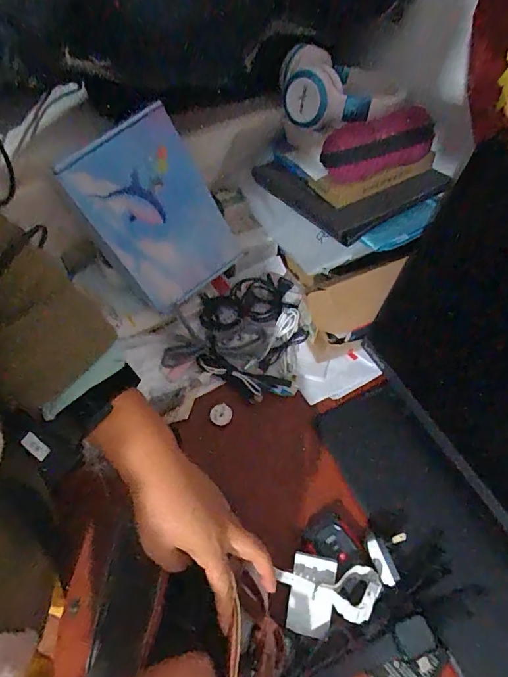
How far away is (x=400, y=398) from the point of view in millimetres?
622

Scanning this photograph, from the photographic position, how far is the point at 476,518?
20.75 inches

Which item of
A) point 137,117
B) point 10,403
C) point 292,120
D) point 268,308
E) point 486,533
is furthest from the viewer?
point 268,308

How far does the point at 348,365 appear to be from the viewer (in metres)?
0.707

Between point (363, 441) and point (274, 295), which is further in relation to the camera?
point (274, 295)

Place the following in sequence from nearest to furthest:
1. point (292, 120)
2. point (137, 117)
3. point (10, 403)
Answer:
point (10, 403)
point (137, 117)
point (292, 120)

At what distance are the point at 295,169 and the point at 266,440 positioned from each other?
1.398ft

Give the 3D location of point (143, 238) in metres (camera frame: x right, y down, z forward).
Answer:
(-0.159, -0.143, 0.618)

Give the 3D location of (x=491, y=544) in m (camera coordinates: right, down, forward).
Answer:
(0.282, 0.245, 0.510)

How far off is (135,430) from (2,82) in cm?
51.8

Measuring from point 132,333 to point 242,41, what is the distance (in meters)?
0.445

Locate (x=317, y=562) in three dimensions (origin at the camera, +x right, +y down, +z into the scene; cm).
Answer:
(7.5, 26.6, 51.1)

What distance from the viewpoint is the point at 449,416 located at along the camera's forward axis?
582mm

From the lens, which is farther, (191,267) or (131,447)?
(191,267)

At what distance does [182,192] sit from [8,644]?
1.810ft

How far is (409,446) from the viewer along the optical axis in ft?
1.963

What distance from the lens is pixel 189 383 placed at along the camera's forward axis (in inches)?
26.26

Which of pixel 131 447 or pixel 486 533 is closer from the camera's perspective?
pixel 131 447

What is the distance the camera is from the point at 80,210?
581 mm

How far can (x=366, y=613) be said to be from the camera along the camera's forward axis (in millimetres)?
471

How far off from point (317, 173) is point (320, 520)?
495 millimetres

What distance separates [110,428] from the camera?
0.359m

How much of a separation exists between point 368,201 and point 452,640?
22.42 inches
